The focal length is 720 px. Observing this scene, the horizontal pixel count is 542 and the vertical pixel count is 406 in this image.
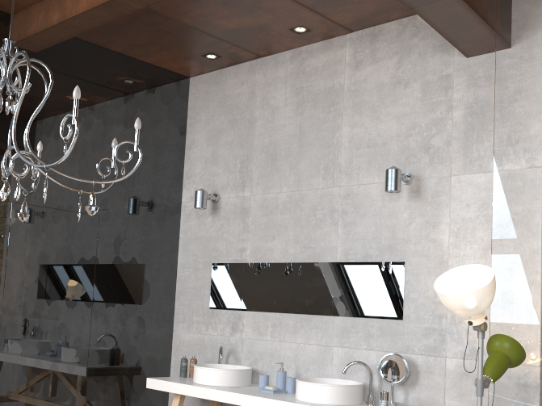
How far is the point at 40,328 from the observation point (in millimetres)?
5207

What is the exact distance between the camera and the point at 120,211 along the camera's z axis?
581 cm

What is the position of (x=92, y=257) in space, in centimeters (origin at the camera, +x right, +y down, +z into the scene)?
(-140, 43, 558)

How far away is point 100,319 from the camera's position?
5.59 meters

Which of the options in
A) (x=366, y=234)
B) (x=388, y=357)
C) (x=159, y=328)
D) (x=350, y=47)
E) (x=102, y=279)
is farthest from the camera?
(x=159, y=328)

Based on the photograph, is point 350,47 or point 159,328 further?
point 159,328

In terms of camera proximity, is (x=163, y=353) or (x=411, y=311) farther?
(x=163, y=353)

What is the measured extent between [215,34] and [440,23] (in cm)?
185

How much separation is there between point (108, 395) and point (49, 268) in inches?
45.2

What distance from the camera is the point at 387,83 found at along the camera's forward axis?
499 cm

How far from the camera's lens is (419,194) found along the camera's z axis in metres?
4.68

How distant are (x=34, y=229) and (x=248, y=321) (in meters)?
1.76

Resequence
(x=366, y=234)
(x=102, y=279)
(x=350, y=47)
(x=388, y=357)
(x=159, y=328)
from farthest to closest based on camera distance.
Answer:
(x=159, y=328)
(x=102, y=279)
(x=350, y=47)
(x=366, y=234)
(x=388, y=357)

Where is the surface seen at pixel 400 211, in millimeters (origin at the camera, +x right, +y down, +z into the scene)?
(853, 55, 4760)

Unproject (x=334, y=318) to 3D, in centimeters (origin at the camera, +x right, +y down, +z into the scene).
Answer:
(45, 81, 499)

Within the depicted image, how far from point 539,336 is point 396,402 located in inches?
52.8

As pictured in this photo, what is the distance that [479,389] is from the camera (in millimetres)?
3162

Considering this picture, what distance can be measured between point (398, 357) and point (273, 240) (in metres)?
1.44

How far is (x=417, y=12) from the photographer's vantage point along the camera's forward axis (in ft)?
13.6

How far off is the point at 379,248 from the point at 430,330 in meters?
0.66

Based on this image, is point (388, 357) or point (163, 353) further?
point (163, 353)

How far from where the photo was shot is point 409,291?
4.62 m

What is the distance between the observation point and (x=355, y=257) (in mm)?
4948
